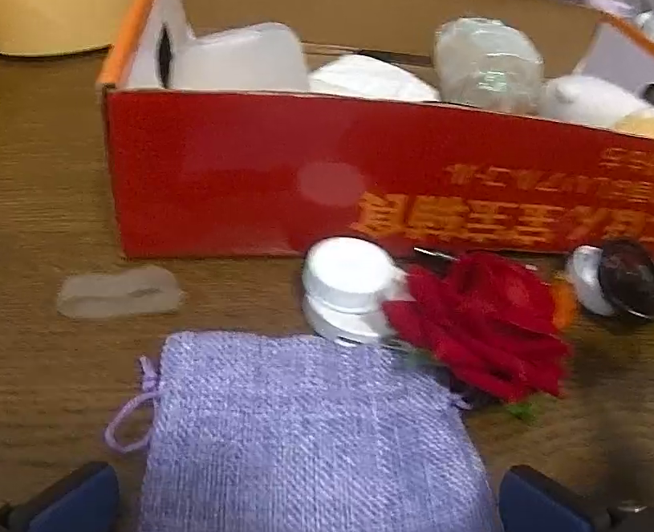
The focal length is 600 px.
Query: How far does the spot at (x=39, y=11) lie from the point of view of this shot (cm)? Number only.
Result: 34.2
Query: Give me the difference in range between the spot at (x=293, y=37) and the spot at (x=542, y=156), the first being farther. [cm] Number only.
Result: 7.7
Query: Does the spot at (x=201, y=339) or the spot at (x=493, y=231) sit farther from the camera?
Result: spot at (x=493, y=231)
Query: Tell me how far into the scene the spot at (x=88, y=373) sits, measured from the camera. [cm] Number only.
Result: 18.0
Query: I want to know how far the spot at (x=365, y=338) is from the camera. [cm] Number only.
Result: 19.4
